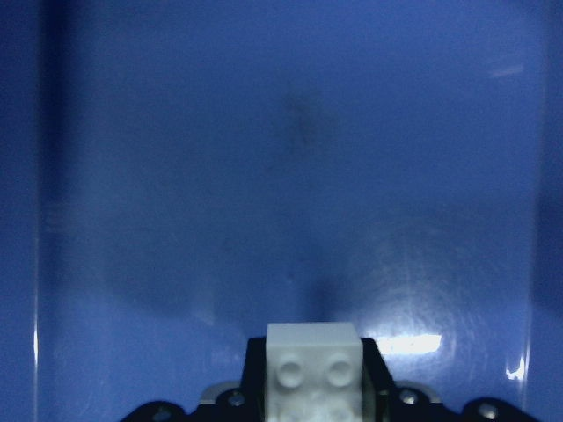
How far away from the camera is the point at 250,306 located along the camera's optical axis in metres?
0.174

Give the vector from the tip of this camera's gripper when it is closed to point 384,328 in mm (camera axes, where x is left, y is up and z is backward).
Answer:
(-31, 7, -16)

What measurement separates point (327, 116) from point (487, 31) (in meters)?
0.077

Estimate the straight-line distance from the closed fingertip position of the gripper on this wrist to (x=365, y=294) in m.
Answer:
0.035

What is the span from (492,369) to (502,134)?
104mm

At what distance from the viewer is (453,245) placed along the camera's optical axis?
177 millimetres

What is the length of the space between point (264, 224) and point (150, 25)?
0.094 meters

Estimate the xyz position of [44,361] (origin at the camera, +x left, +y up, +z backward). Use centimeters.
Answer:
(10.1, -6.4, -17.0)

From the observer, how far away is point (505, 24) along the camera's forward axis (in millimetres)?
172

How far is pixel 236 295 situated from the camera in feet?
0.570

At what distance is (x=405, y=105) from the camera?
0.565 ft

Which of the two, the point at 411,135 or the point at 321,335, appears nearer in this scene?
the point at 321,335

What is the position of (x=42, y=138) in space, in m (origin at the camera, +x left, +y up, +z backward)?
(0.099, 0.029, -0.165)

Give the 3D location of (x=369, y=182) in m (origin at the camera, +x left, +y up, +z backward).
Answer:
(-0.036, 0.012, -0.173)

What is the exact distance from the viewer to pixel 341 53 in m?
0.170

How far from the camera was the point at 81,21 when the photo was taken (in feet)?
0.540

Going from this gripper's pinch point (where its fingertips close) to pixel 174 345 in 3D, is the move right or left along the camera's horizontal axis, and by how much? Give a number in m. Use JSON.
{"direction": "left", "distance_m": 0.059}

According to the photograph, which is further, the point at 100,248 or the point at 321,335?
the point at 100,248

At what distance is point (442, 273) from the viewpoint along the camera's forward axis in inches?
6.98

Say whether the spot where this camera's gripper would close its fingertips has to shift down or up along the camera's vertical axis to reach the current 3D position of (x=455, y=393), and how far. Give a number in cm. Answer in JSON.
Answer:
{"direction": "down", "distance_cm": 2.3}

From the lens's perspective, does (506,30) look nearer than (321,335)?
No

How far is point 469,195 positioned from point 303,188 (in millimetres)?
72

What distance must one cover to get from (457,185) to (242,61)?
0.346ft

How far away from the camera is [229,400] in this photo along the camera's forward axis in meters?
0.111

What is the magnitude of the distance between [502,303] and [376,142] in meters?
0.091
